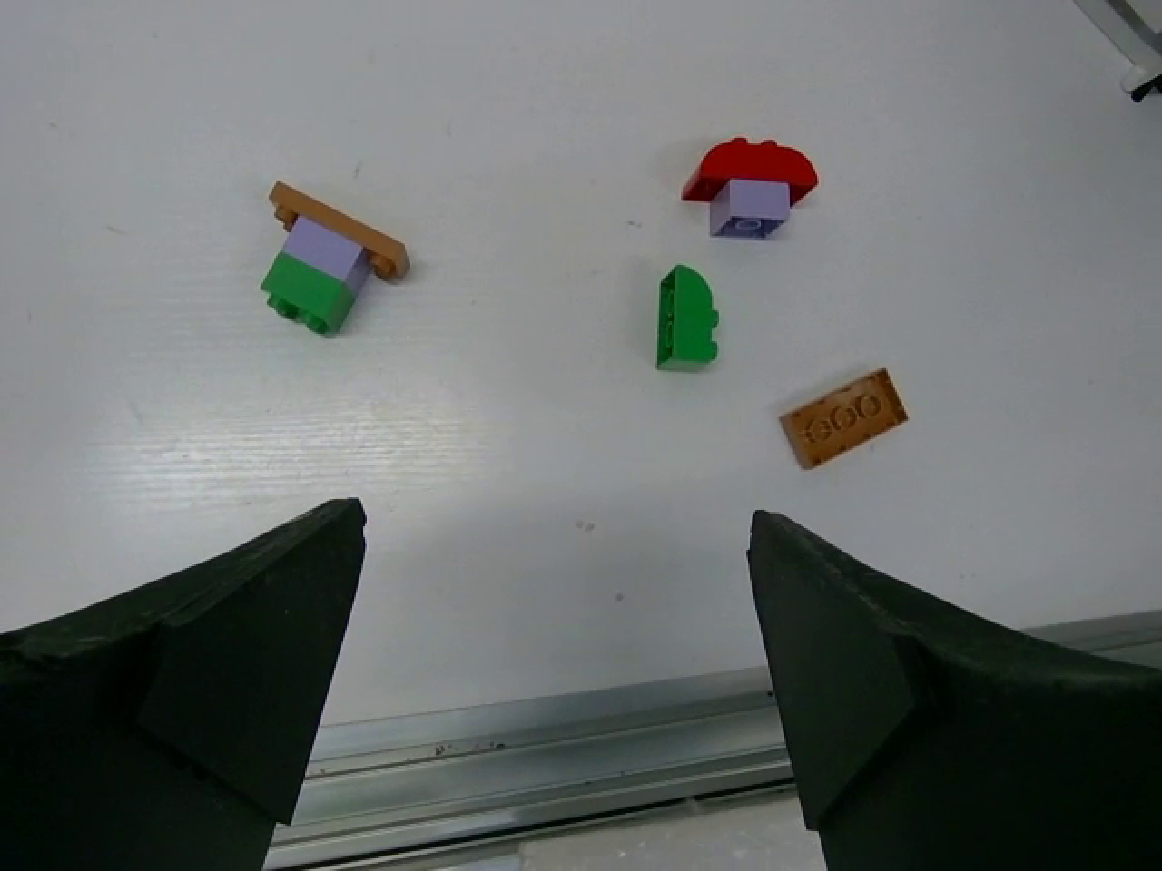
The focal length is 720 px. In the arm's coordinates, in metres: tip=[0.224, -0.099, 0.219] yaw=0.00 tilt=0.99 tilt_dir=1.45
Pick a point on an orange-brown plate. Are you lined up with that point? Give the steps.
Orange-brown plate: pixel (845, 418)
Where the gripper would land, going straight down: (497, 516)
Offset right in the picture ≈ 0.185 m
Offset up in the picture ≈ 0.053 m
Picture right, in the arm's axes = (cos(yaw), sin(yaw)) = (cos(0.00), sin(0.00)) = (1.000, 0.000)
Picture up, in the arm's axes = (-sin(yaw), cos(yaw)) = (0.000, 1.000)
Move = offset right × picture right + offset up × picture up = 0.185 × (1.000, 0.000) + 0.053 × (0.000, 1.000) = (0.185, 0.053) m
Goal = tip + move = (0.224, -0.099) + (0.185, 0.053) = (0.409, -0.046) m
Distance to move = √(0.185² + 0.053²) = 0.192 m
Lined up (within 0.02 m)? 0.192 ≥ 0.02, so no
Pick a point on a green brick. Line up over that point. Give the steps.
Green brick: pixel (685, 318)
Where the gripper would land, going straight down: (497, 516)
Offset right in the picture ≈ 0.087 m
Offset up in the picture ≈ 0.095 m
Picture right, in the arm's axes = (cos(yaw), sin(yaw)) = (cos(0.00), sin(0.00)) = (1.000, 0.000)
Picture up, in the arm's axes = (-sin(yaw), cos(yaw)) = (0.000, 1.000)
Move = offset right × picture right + offset up × picture up = 0.087 × (1.000, 0.000) + 0.095 × (0.000, 1.000) = (0.087, 0.095) m
Goal = tip + move = (0.224, -0.099) + (0.087, 0.095) = (0.311, -0.004) m
Distance to move = √(0.087² + 0.095²) = 0.129 m
Lined up before moving (within 0.02 m)? 0.129 ≥ 0.02, so no
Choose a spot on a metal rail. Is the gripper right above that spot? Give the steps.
Metal rail: pixel (545, 753)
Where the gripper would land, going straight down: (497, 516)
Offset right in the picture ≈ 0.027 m
Offset up in the picture ≈ -0.120 m
Picture right, in the arm's axes = (cos(yaw), sin(yaw)) = (cos(0.00), sin(0.00)) = (1.000, 0.000)
Picture up, in the arm's axes = (-sin(yaw), cos(yaw)) = (0.000, 1.000)
Move = offset right × picture right + offset up × picture up = 0.027 × (1.000, 0.000) + (-0.120) × (0.000, 1.000) = (0.027, -0.120) m
Goal = tip + move = (0.224, -0.099) + (0.027, -0.120) = (0.251, -0.219) m
Distance to move = √(0.027² + (-0.120)²) = 0.123 m
Lined up (within 0.02 m)? 0.123 ≥ 0.02, so no
